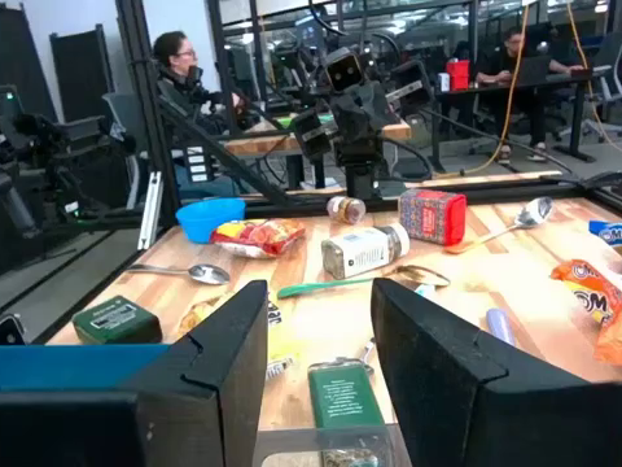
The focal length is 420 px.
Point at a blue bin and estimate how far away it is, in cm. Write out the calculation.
Location: (195, 221)
Edge pixels: (184, 230), (242, 201)
Size in the image = √((242 − 184)² + (230 − 201)²) = 65 px
Physical size ≈ 11.4 cm
Distance from the camera = focal length × physical size / size in the image = 420 × 11.4 / 65 = 73.7 cm
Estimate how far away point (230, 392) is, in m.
0.06
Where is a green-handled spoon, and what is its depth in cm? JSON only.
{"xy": [419, 274], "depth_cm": 48.6}
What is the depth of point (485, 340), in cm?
7.1
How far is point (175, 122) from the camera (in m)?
0.74
